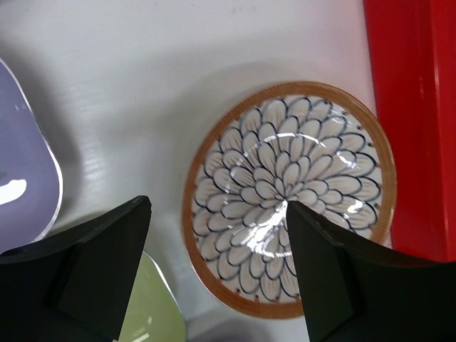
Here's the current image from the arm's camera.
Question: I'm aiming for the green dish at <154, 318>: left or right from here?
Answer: Left

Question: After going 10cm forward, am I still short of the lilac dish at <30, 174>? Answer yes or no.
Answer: No

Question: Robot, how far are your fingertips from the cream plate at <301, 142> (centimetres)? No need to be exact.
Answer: 14cm

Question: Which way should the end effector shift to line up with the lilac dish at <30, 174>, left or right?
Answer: Left

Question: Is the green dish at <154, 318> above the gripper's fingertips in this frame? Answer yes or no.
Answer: No

